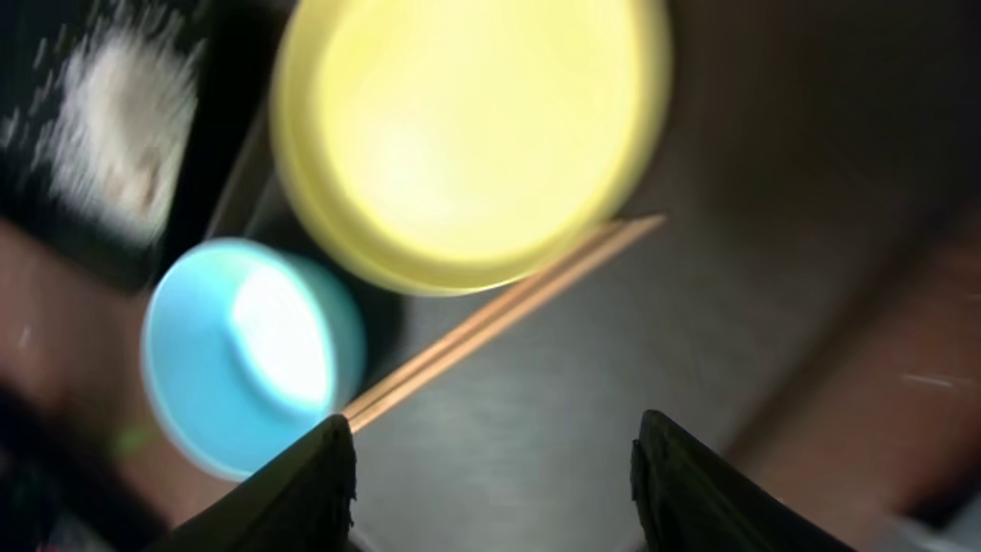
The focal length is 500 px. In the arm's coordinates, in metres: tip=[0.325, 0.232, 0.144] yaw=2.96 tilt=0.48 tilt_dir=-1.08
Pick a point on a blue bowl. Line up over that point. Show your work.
Blue bowl: pixel (253, 338)
Going straight down, the gripper lands at: (584, 331)
Gap right in the picture ≈ -0.196 m
Gap up in the picture ≈ -0.016 m
Picture right, in the arm's axes = (cos(yaw), sin(yaw)) = (cos(2.96), sin(2.96)) = (-0.984, 0.181)
Picture up, in the arm's axes = (-sin(yaw), cos(yaw)) = (-0.181, -0.984)
Move = gap right × picture right + gap up × picture up = -0.196 × (-0.984, 0.181) + (-0.016) × (-0.181, -0.984) = (0.196, -0.020) m
Goal = tip + move = (0.325, 0.232) + (0.196, -0.020) = (0.521, 0.212) m
Length of the move = √(0.196² + (-0.020)²) = 0.197 m
Lined up to begin with (within 0.02 m)? 0.197 ≥ 0.02, so no
